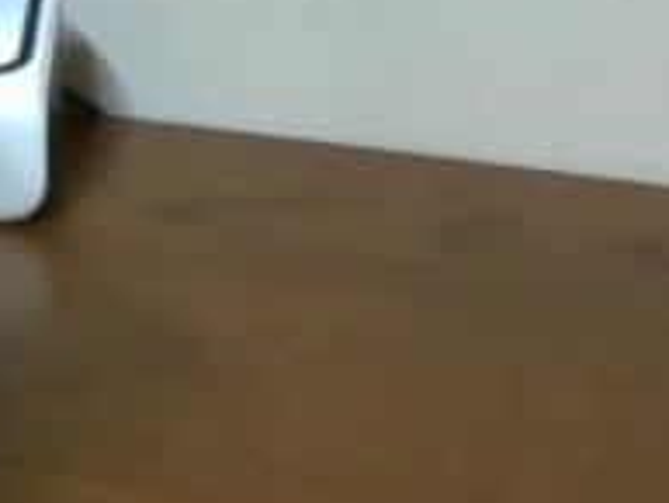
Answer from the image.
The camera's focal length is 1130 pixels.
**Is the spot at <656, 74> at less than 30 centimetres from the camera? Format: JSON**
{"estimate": false}

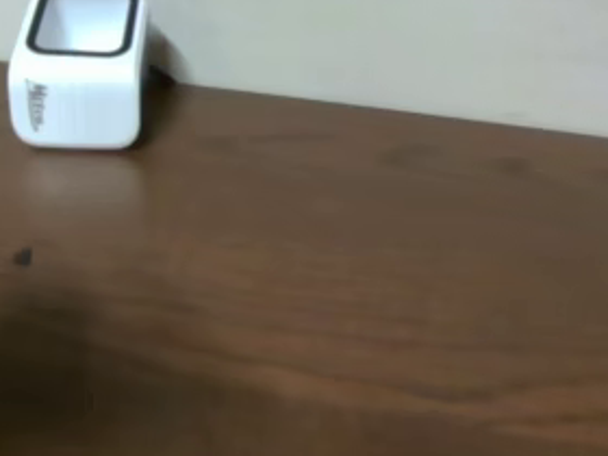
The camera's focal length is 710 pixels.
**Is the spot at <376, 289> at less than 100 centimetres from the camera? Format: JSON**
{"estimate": true}

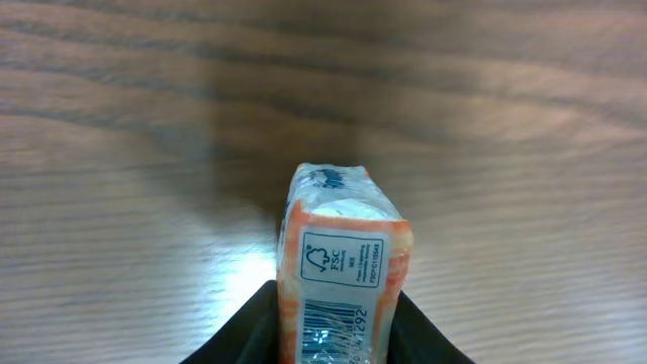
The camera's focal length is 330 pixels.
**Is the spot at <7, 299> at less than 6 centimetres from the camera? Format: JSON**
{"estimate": false}

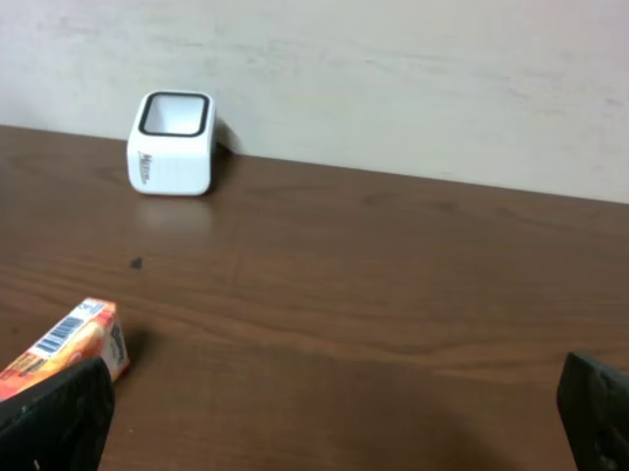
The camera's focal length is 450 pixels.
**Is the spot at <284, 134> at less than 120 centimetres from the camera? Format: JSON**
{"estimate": true}

